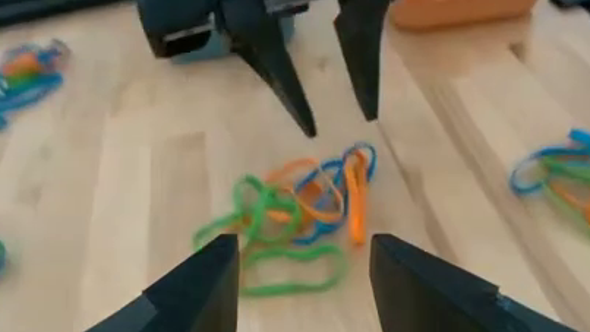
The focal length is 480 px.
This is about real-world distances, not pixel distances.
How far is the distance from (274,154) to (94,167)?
6.02 inches

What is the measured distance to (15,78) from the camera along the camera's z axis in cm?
47.5

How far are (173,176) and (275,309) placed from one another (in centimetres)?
14.5

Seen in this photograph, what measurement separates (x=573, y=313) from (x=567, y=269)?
0.093 ft

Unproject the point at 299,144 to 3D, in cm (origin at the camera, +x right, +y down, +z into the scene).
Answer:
(0.3, -1.7, 38.3)

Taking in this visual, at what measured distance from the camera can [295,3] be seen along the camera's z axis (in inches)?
10.92

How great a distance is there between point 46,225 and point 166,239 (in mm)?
101

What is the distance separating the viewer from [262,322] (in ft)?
0.92

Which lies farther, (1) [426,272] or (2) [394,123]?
(2) [394,123]

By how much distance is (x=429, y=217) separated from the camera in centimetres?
32.1

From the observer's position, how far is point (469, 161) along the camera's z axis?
0.35 m

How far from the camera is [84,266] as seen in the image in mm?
319

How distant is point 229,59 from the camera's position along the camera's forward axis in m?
0.48

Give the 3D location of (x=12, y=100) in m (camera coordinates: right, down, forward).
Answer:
(-0.291, -0.068, 0.470)

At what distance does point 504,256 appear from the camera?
295mm

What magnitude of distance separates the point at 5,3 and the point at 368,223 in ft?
1.91

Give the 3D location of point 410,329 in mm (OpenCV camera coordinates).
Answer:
(21, 30, 86)

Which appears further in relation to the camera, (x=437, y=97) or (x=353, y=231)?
(x=437, y=97)

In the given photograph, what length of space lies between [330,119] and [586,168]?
0.606ft

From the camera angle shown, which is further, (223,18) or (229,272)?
(223,18)

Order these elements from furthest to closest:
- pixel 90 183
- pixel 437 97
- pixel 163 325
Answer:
pixel 437 97, pixel 90 183, pixel 163 325

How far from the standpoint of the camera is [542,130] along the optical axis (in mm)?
366

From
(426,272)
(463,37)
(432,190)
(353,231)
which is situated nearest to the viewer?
(426,272)
